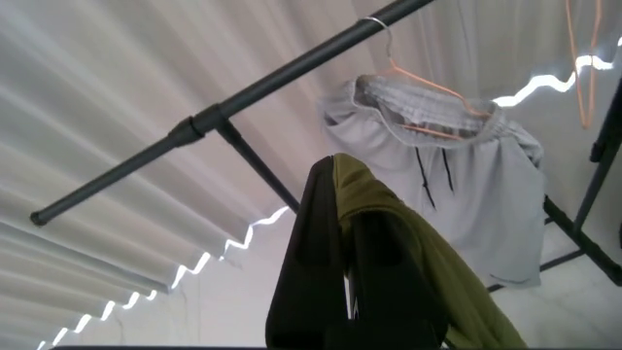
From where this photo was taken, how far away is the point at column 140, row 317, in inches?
70.2 inches.
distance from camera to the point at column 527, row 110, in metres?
1.488 metres.
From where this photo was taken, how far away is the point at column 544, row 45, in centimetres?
132.7 centimetres.
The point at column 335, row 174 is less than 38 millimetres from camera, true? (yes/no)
No.
